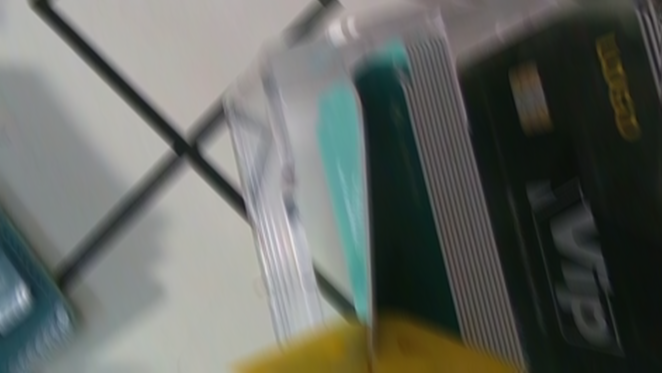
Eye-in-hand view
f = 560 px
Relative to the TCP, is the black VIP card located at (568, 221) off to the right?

yes

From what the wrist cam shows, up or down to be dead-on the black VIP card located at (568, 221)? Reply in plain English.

In image space, the end effector points at the black VIP card located at (568, 221) after moving up.

